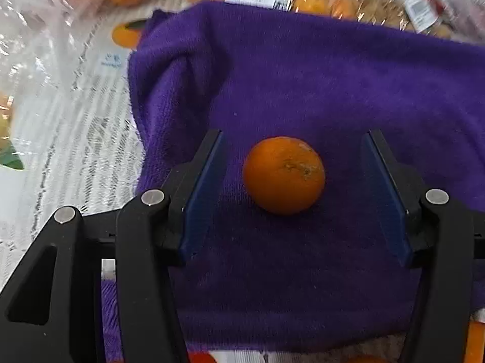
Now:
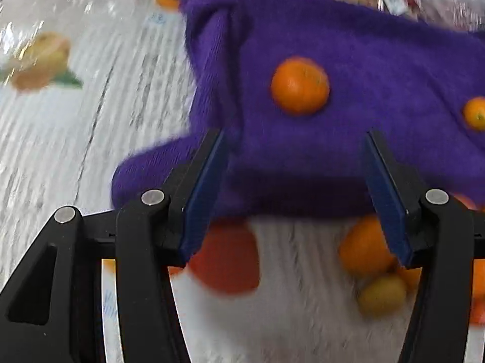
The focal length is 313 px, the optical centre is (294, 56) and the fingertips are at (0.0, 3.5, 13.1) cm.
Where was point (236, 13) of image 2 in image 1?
[200, 59]
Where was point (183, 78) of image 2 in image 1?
[135, 154]
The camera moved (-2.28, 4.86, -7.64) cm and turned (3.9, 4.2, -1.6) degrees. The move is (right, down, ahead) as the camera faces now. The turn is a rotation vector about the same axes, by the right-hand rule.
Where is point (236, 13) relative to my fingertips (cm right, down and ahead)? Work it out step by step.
In image 1: (200, 59)
Lens distortion: small
With the camera's turn undone = (200, 59) rotated by (-3.9, -4.2, 1.6) degrees = (174, 78)
Parallax in y = 78 - 13 = 65 px
Pixels from centre = 78 - 56 = 22 px
Depth = (focal length * move down - pixels from centre * move ahead) / parallax = (313 * 4.86 - 22 * (-7.64)) / 65 = (1521.18 - (-168.08)) / 65 = 1689.26 / 65 = 26.0 cm
Right of the camera = (x - centre x) * depth / focal length = (236 - 294) * 26.0 / 313 = -4.8 cm
Down from the camera = (y - centre y) * depth / focal length = (13 - 56) * 26.0 / 313 = -3.6 cm
From the fingertips = (right, down, depth) - fingertips = (-4.8, -3.6, 26.0) - (0.0, 3.5, 13.1) = (-4.8, -7.1, 12.9) cm
Is that point where the fingertips would close? no
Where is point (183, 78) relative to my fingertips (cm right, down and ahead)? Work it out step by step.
In image 1: (135, 154)
Lens distortion: too large to triangulate
Depth by eye ≈ 22.8 cm
Right of the camera ≈ -8.5 cm
Down from the camera ≈ 1.7 cm
From the fingertips = (right, down, depth) - fingertips = (-8.5, 1.7, 22.8) - (0.0, 3.5, 13.1) = (-8.5, -1.8, 9.7) cm
Is that point where the fingertips would close? no
